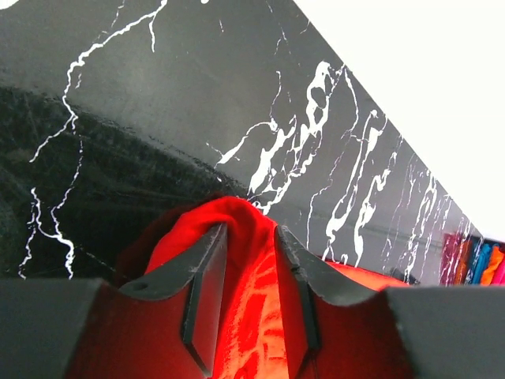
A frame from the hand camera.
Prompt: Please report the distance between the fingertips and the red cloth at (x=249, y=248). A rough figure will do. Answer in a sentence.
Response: Distance is 9 mm.

